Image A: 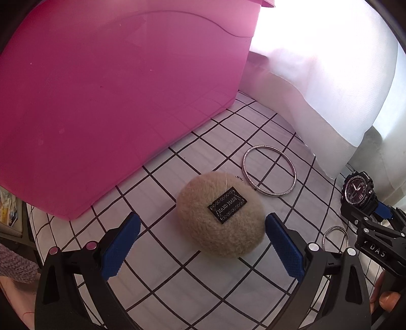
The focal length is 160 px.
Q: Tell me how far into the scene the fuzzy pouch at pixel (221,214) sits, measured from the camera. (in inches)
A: About 4.0 inches
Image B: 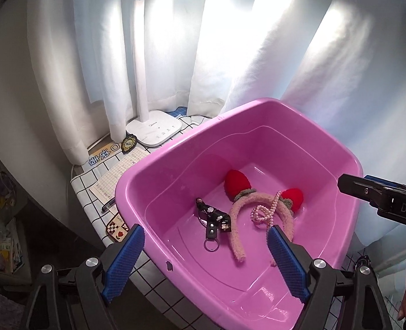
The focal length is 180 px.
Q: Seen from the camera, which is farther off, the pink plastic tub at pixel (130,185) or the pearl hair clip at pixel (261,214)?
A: The pearl hair clip
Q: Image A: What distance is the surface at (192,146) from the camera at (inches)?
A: About 7.4 inches
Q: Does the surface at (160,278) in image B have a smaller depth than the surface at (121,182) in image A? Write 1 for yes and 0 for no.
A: 0
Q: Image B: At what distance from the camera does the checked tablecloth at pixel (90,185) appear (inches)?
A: About 14.5 inches
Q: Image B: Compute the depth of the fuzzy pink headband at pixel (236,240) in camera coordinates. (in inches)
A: About 11.9 inches
